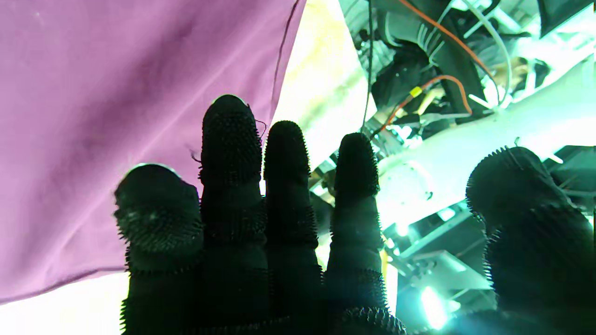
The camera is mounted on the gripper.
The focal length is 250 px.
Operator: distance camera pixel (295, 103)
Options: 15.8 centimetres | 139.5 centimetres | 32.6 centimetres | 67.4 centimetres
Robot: 32.6 centimetres
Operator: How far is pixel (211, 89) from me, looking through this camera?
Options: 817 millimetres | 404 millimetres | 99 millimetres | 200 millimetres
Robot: 200 millimetres
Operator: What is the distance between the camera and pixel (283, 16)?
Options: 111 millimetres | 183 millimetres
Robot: 183 millimetres
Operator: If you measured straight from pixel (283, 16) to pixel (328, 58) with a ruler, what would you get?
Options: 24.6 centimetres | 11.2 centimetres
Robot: 11.2 centimetres
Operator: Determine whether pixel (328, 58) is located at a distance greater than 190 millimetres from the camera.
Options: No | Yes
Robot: Yes
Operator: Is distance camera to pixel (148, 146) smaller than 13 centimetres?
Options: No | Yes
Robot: No
